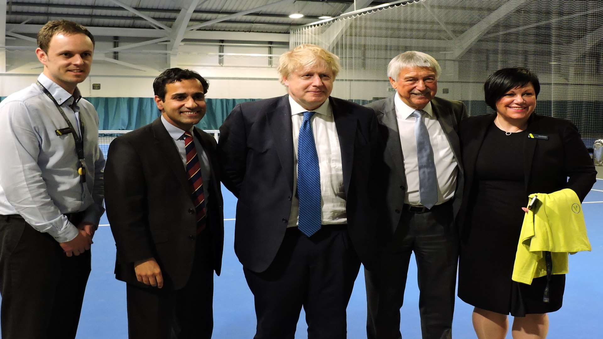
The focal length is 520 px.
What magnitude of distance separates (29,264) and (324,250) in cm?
122

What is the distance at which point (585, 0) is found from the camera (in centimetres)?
939

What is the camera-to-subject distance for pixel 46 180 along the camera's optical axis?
2.17 metres

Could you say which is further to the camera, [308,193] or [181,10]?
[181,10]

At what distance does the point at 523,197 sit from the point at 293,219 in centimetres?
111

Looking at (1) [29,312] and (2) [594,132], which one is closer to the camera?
(1) [29,312]

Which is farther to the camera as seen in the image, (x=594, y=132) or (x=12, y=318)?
(x=594, y=132)

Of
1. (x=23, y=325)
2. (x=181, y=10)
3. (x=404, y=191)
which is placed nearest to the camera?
(x=23, y=325)

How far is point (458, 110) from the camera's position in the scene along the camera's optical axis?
2.84 meters

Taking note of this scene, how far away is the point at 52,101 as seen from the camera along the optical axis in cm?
220

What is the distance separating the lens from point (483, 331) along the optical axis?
106 inches

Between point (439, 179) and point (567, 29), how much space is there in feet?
28.8

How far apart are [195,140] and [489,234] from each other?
1498 millimetres

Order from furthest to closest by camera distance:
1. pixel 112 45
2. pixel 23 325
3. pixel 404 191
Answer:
pixel 112 45 > pixel 404 191 > pixel 23 325

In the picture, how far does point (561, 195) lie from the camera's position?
2.38 metres

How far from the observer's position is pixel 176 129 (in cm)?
234

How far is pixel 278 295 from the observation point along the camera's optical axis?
7.43 feet

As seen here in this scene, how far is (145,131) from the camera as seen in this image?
2252mm

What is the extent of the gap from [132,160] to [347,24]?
967 cm

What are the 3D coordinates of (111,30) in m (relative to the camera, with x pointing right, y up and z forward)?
(-6.15, 4.50, 16.83)

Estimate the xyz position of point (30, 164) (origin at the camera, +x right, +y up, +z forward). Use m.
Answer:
(-1.08, 0.02, 2.07)

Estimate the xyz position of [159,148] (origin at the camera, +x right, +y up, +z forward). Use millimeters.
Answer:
(-608, 91, 2227)

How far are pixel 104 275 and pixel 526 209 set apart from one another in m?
3.60
